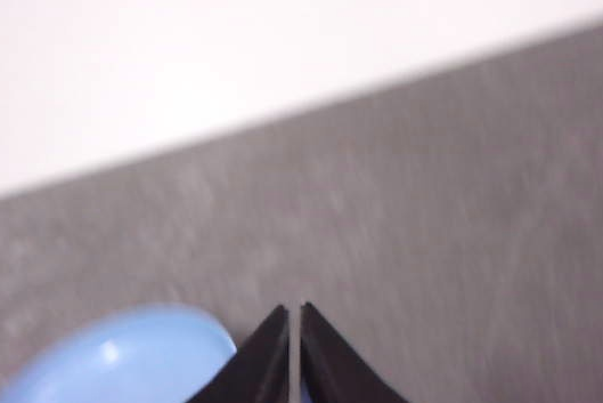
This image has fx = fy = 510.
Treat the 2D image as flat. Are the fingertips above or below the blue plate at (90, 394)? above
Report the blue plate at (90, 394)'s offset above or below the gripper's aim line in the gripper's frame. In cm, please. down: 19.3cm
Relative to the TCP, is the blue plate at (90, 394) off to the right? no
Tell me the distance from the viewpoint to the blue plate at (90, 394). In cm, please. 37.1cm
